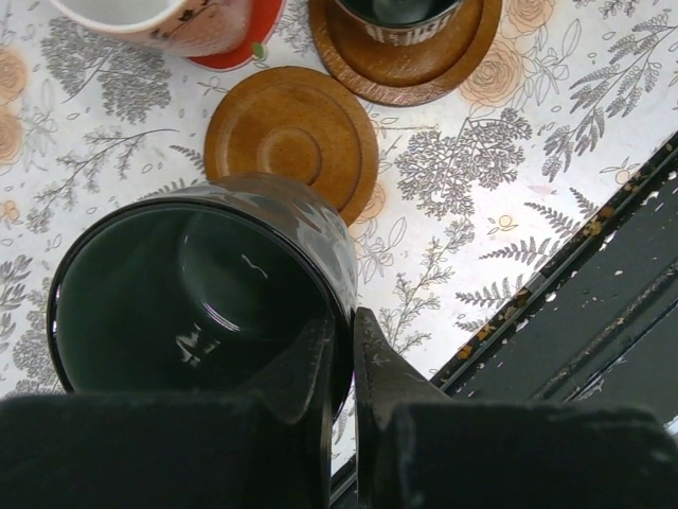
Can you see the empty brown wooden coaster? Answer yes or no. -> yes
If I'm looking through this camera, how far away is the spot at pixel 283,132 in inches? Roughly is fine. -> 11 inches
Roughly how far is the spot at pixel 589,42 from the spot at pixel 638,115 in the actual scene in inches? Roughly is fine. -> 2 inches
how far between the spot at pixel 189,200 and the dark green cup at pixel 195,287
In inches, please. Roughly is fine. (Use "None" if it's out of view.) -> 3 inches
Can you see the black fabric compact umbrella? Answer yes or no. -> no
